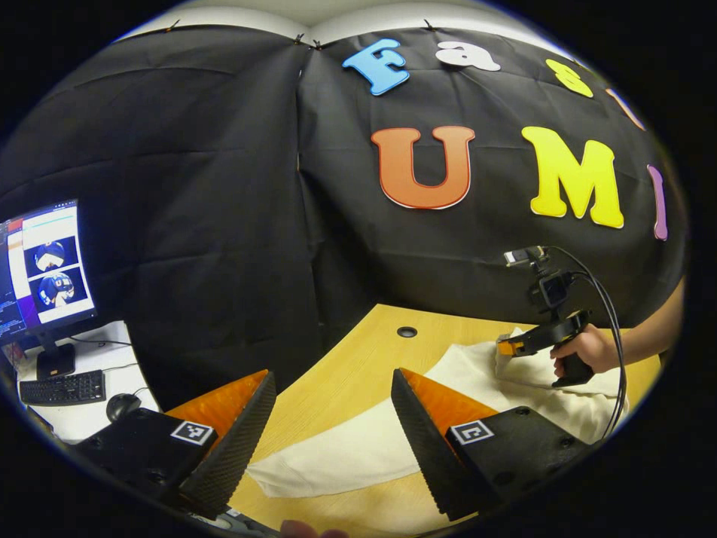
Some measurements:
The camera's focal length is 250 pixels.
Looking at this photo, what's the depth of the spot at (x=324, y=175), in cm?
~70 centimeters
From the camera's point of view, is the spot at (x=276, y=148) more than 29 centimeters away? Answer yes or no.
yes
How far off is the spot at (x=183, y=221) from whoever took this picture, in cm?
~52 centimeters
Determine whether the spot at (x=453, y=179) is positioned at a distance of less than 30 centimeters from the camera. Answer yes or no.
no
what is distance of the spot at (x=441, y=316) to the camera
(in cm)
~64 centimeters
